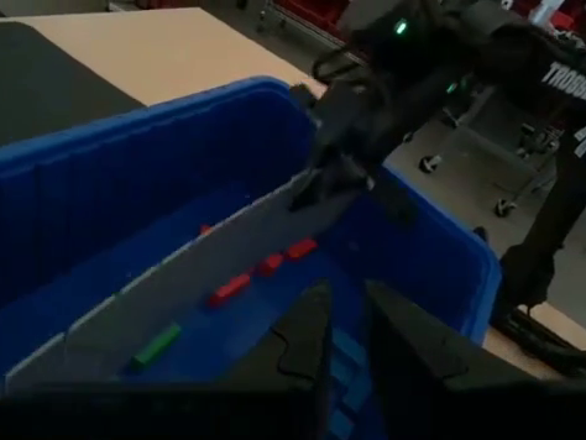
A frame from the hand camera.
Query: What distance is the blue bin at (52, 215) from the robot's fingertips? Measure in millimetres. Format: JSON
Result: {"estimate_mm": 386}
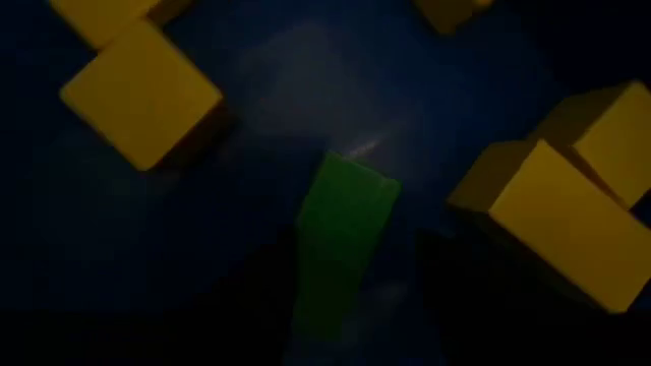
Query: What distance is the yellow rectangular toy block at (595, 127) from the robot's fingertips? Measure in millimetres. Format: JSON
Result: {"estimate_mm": 79}
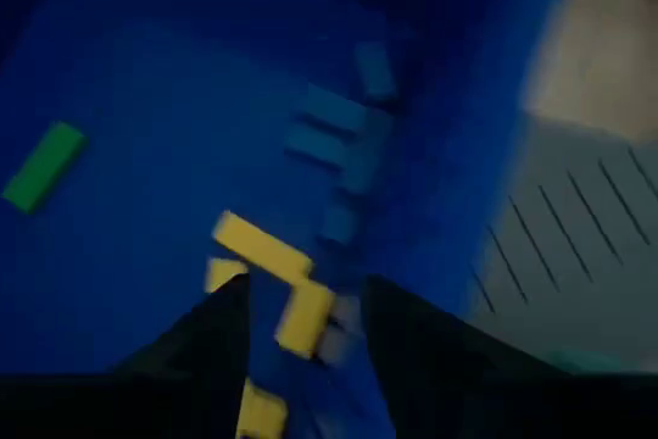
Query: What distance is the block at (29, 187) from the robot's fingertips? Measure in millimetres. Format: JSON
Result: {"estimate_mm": 353}
